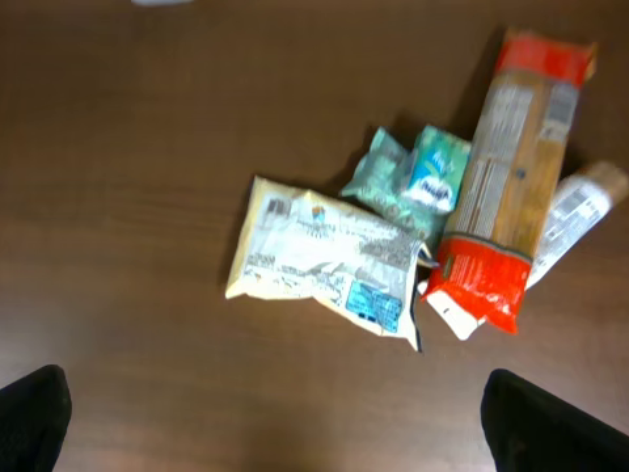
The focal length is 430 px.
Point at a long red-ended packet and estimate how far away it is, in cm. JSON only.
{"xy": [520, 156], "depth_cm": 40.3}
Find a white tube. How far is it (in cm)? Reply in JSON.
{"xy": [582, 207], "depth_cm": 39.7}
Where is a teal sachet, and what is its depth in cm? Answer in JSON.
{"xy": [416, 167], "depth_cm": 41.2}
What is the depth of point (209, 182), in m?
0.498
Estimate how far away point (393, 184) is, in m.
0.430
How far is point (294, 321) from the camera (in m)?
0.468
